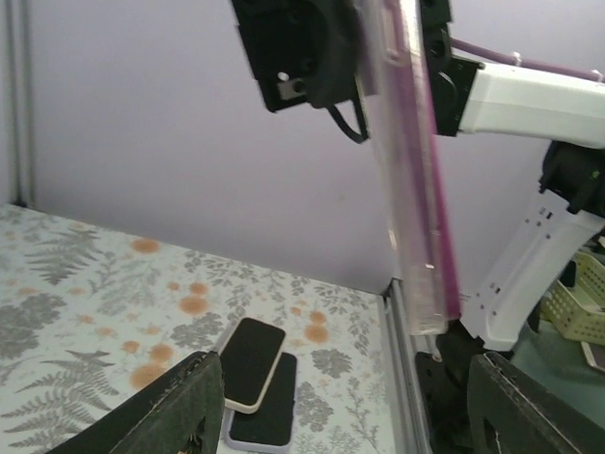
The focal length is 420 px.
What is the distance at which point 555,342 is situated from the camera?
0.786 meters

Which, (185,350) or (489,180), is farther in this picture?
(489,180)

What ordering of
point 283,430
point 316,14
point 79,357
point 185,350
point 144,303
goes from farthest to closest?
point 144,303
point 185,350
point 79,357
point 283,430
point 316,14

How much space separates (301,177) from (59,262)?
41.1 cm

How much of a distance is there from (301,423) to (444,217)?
48.4cm

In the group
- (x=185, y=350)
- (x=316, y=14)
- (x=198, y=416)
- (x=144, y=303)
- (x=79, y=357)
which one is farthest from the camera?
(x=144, y=303)

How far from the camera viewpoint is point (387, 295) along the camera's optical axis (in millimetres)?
857

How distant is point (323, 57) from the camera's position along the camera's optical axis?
0.181 m

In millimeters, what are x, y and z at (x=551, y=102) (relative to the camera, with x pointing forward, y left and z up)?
(329, -208, 104)

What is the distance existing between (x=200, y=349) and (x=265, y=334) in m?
0.091

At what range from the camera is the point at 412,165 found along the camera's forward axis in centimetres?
9.9

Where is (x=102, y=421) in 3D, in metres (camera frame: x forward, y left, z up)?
(0.065, 0.030, -0.029)

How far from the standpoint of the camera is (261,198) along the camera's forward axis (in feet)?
2.613

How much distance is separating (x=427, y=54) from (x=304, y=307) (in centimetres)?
56.3

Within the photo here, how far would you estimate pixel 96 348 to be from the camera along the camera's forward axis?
21.65 inches

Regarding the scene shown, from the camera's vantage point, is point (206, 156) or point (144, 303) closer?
point (144, 303)

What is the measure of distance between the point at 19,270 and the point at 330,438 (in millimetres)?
499

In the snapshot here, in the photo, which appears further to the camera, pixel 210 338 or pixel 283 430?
pixel 210 338

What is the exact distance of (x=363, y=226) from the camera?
0.809 m

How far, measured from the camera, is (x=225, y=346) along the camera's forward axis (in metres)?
0.572

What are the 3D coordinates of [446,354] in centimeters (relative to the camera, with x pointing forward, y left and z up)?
(53.0, -18.8, -16.5)

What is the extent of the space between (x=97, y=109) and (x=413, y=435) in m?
0.716

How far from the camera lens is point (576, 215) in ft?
1.321
